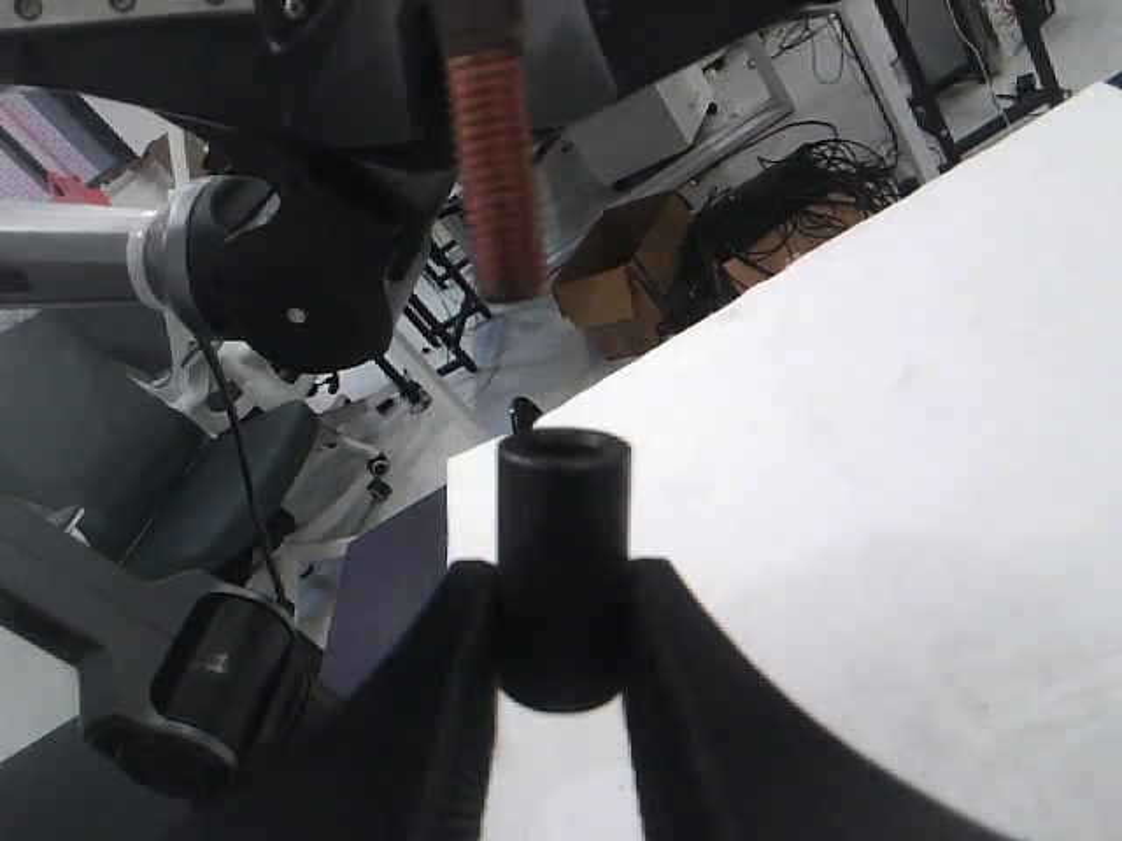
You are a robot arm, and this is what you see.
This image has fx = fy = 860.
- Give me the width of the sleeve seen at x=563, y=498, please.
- 0.6 inches
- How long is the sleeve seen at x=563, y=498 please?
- 1.4 inches
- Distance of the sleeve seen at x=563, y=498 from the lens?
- 4.1 inches
